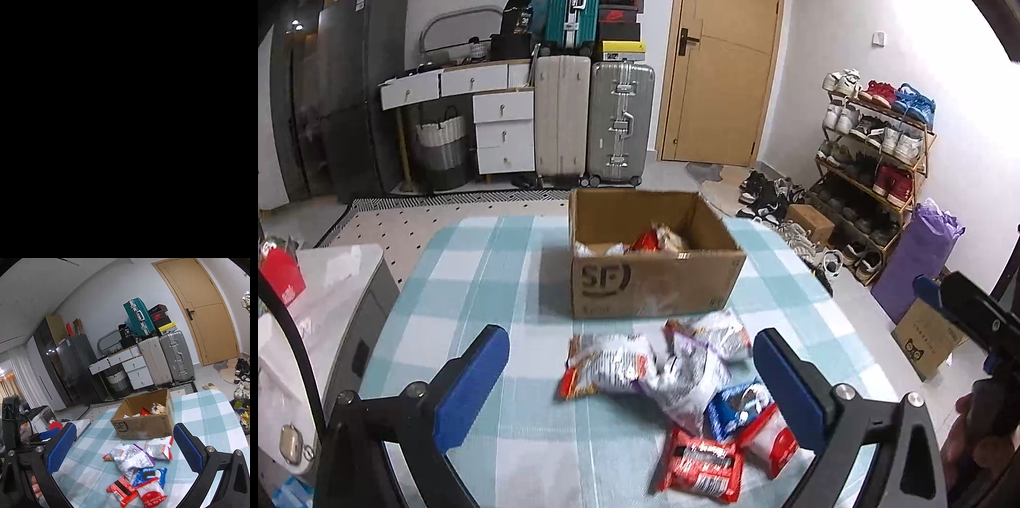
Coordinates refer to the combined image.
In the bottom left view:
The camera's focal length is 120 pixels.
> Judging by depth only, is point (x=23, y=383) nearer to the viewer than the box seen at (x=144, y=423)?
no
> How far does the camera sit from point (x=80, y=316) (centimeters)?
Roughly 218.6 centimeters from the viewpoint.
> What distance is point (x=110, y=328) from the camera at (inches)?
The depth is 83.6 inches.
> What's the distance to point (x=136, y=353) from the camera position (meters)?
Around 1.714 meters.
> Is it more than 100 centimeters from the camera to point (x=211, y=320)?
yes
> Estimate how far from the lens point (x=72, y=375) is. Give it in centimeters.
Roughly 224.4 centimeters from the viewpoint.
